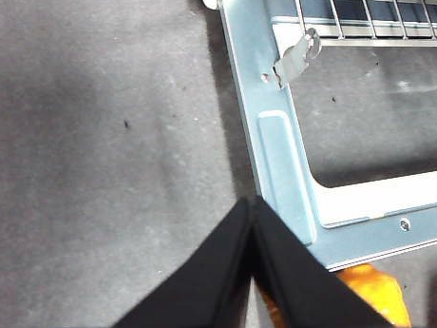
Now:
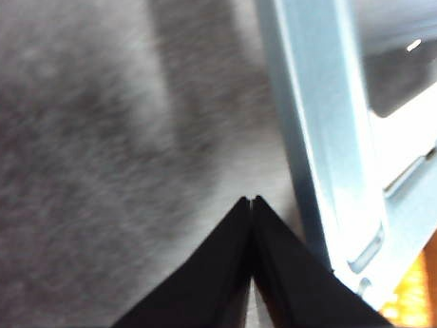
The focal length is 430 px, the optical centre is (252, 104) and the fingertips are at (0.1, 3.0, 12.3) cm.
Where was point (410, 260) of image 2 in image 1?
[343, 262]
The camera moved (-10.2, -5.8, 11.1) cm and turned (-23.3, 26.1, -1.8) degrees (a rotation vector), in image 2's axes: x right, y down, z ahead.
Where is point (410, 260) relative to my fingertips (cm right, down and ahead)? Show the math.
Match in image 1: (343, 262)
Lens distortion: small
Corrected for the turn = (343, 262) rotated by (23.3, -26.1, 1.8) degrees = (139, 78)
Shift in x = 139 − 410 = -271 px
Pixels from centre = 139 − 252 = -113 px
Depth = (focal length × move right − pixels from centre × move ahead) / shift = (430 × (-10.2) − (-113) × 11.1) / (-271) = (-4386 − (-1254.3)) / (-271) = -3131.7 / (-271) = 11.6 cm
Right of the camera = (x − centre x) × depth / focal length = (410 − 252) × 11.6 / 430 = 4.3 cm
Down from the camera = (y − centre y) × depth / focal length = (260 − 104) × 11.6 / 430 = 4.2 cm
From the fingertips = (right, down, depth) − fingertips = (4.3, 4.2, 11.6) − (0.1, 3.0, 12.3) = (4.2, 1.2, -0.7) cm
Between the fingers? maybe
